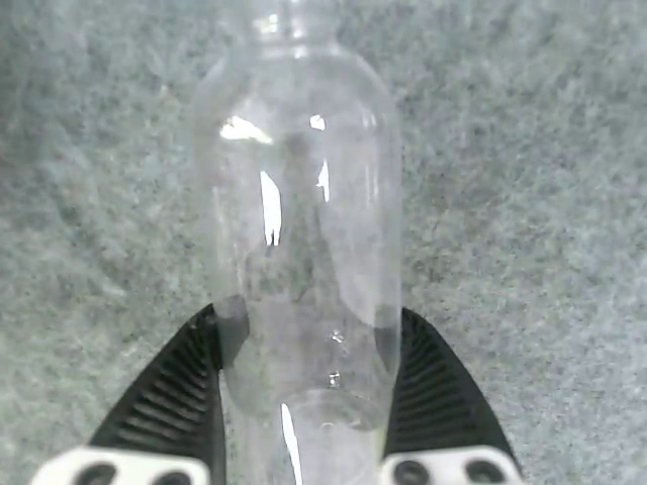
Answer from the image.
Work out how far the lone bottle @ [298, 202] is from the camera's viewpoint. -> approx. 0.105 meters
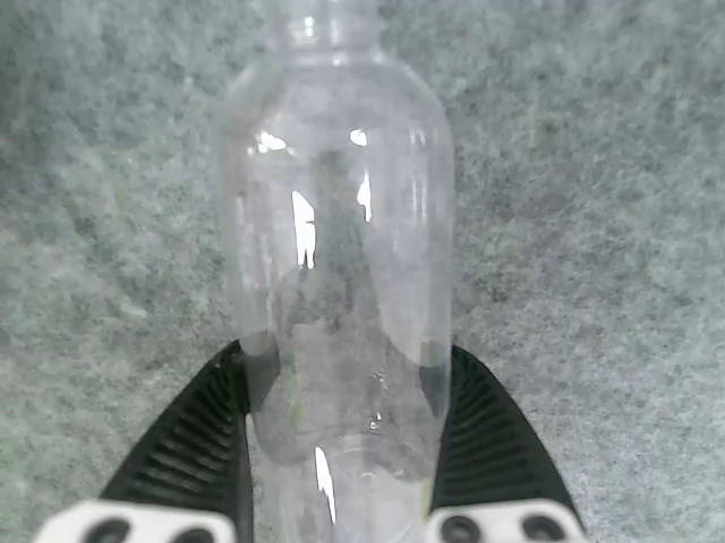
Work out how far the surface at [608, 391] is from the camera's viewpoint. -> approx. 0.137 meters
